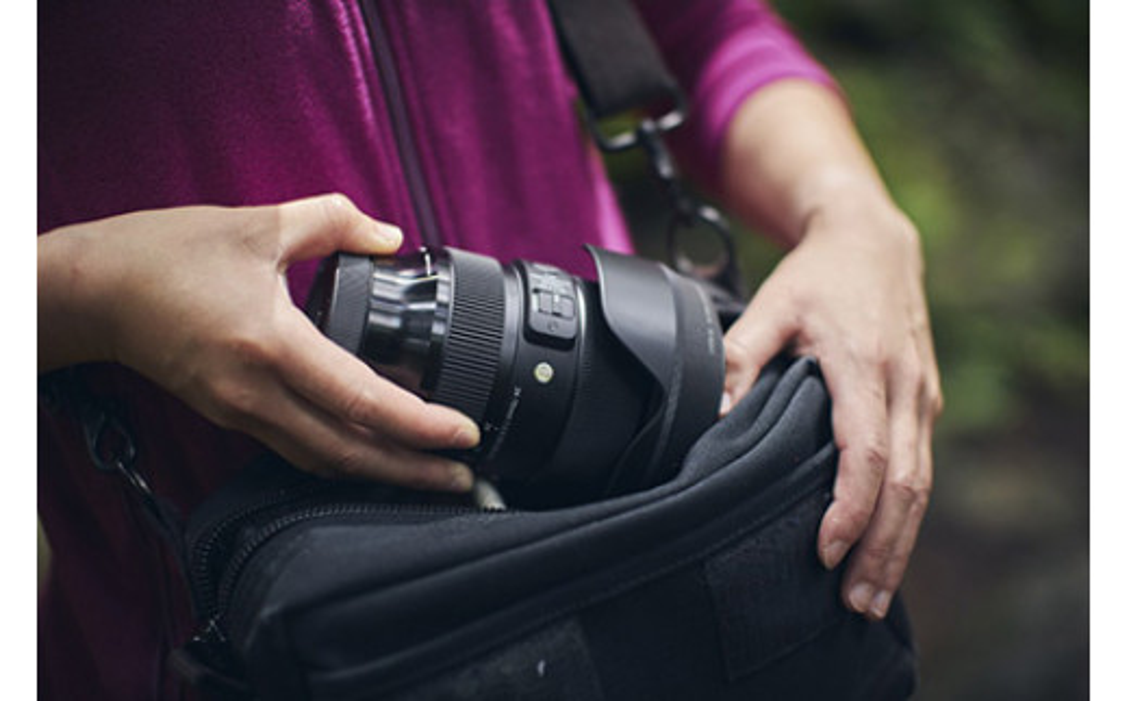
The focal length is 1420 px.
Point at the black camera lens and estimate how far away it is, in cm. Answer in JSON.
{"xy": [539, 361], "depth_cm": 51.9}
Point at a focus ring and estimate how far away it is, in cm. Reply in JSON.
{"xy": [472, 335], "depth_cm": 51.0}
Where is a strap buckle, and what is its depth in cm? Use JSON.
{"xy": [643, 124], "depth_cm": 69.6}
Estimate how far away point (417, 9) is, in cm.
56.7
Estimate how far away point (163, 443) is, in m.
0.55
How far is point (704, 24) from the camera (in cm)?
74.0
